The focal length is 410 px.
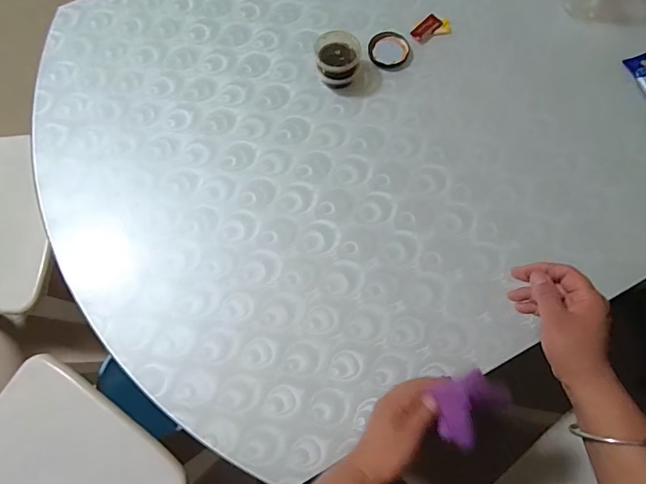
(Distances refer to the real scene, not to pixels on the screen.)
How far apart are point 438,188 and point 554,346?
285mm

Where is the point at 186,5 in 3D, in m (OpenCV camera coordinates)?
(-0.232, -0.403, 0.711)

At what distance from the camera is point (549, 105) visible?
25.91 inches

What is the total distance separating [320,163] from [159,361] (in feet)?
1.19

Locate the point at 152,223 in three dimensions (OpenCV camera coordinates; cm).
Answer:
(-24.8, -2.7, 60.0)

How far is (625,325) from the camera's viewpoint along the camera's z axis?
117.8 centimetres

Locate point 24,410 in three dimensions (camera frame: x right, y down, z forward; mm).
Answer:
(-624, 353, 845)

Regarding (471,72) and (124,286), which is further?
(471,72)

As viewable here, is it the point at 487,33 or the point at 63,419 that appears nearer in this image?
the point at 487,33

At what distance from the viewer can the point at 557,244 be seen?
23.53 inches

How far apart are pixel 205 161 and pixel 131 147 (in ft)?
0.39

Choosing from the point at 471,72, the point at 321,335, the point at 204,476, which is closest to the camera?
the point at 321,335

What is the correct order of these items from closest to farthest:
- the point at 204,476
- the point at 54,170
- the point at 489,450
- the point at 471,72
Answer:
the point at 54,170, the point at 471,72, the point at 204,476, the point at 489,450

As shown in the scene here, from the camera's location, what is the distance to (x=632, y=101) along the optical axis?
25.46 inches

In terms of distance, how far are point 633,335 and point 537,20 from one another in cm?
93.2

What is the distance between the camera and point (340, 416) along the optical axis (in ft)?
1.72

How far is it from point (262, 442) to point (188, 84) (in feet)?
1.79

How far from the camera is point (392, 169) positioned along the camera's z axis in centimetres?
62.5

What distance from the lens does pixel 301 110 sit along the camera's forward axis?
655 mm

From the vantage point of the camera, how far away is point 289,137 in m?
0.64

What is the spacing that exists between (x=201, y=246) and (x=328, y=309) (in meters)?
0.20

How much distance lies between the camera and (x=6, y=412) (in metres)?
0.85

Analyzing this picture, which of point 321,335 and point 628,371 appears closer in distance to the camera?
point 321,335
